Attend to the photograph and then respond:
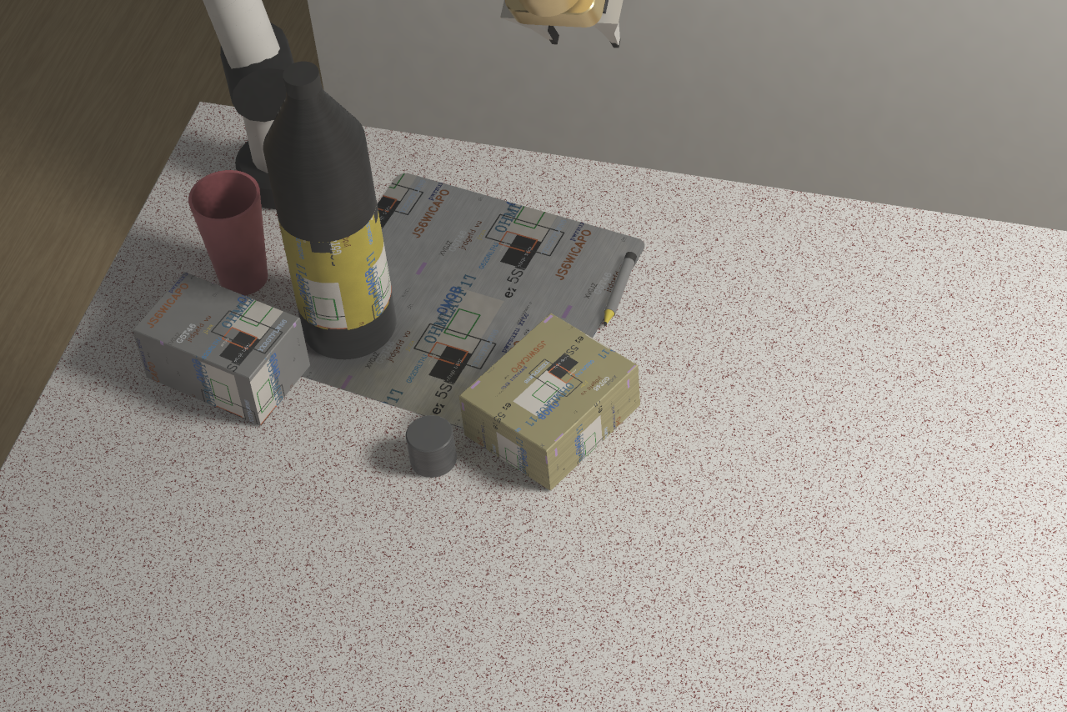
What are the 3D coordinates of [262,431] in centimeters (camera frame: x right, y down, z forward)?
(-24.2, 6.8, 207.3)

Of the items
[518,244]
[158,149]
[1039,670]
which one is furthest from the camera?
[158,149]

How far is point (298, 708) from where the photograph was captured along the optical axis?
187.8cm

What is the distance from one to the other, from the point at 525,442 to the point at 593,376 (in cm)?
8.8

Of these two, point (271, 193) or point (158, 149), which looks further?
point (158, 149)

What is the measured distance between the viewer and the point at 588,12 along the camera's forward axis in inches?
83.72

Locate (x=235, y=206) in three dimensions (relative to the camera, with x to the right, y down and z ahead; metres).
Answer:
(-0.278, -0.140, 2.164)

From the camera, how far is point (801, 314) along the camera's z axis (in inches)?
83.47

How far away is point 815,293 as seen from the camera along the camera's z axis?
2.136 meters

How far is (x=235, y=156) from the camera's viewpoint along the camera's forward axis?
231.1 centimetres

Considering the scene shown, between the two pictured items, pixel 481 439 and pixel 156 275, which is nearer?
pixel 481 439

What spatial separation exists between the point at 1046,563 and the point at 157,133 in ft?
6.381

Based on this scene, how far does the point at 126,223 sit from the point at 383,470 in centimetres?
146.4

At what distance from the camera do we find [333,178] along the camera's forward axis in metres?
1.951

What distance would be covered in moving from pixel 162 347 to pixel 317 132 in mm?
270

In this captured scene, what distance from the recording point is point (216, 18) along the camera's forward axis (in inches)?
82.47

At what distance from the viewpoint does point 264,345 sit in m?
2.050
